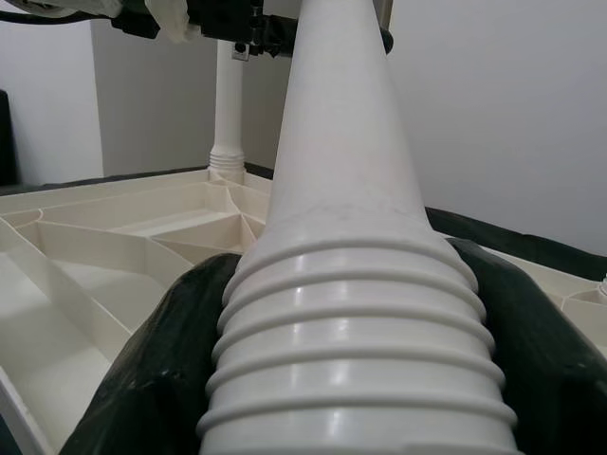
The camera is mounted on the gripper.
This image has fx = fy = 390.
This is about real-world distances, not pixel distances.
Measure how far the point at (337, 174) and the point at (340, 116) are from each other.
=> 0.019 metres.
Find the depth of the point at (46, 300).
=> 0.299 metres.
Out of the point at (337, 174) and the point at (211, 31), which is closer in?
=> The point at (337, 174).
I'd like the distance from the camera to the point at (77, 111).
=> 0.769 metres.
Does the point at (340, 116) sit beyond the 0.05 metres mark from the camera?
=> Yes.
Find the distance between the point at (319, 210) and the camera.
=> 0.066 metres.
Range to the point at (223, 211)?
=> 0.488 metres.
